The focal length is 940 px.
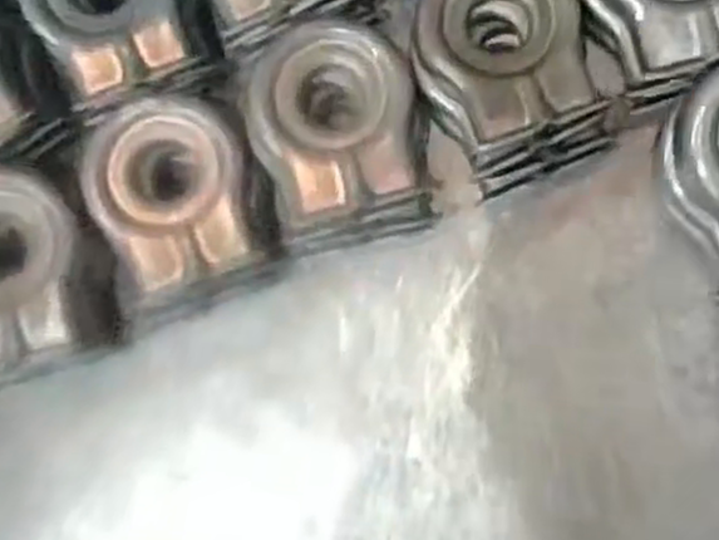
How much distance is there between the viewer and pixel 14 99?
2.059 feet

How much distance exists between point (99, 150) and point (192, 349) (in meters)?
0.156

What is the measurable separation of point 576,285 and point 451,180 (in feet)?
0.357

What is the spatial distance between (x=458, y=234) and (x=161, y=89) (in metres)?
0.211

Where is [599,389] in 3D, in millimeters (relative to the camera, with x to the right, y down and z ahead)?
(160, 76, 618)

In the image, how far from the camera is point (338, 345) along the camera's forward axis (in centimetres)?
64.1

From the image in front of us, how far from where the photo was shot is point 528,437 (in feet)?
2.050

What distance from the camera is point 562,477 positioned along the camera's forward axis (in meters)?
0.622

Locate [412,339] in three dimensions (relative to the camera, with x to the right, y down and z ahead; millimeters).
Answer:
(38, 43, 629)

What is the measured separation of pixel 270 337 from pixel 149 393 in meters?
0.093

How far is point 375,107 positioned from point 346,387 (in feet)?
0.624

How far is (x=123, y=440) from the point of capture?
68.5 cm

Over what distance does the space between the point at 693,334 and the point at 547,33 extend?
218 mm

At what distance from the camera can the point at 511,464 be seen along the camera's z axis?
0.625 m

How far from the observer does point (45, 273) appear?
2.023ft

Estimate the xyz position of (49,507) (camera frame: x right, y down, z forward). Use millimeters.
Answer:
(-202, 154, 692)

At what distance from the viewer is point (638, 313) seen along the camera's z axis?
60.9cm

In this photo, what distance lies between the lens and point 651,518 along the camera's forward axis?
0.609 metres
